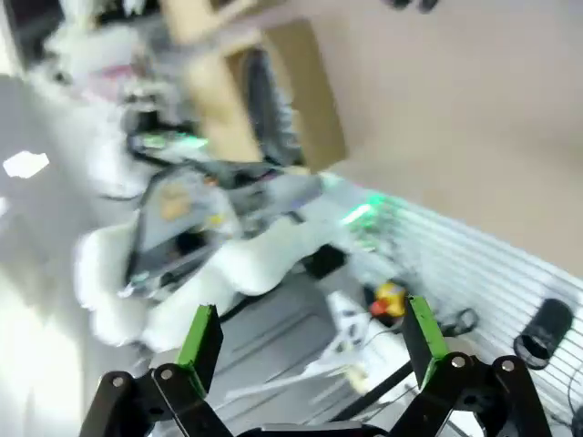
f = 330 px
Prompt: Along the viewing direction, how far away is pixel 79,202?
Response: 4.60m

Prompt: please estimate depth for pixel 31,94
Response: 3.87m

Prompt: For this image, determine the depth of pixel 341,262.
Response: 2.47m

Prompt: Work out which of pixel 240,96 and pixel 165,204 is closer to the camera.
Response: pixel 240,96

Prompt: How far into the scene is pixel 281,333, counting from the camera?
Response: 3.85m

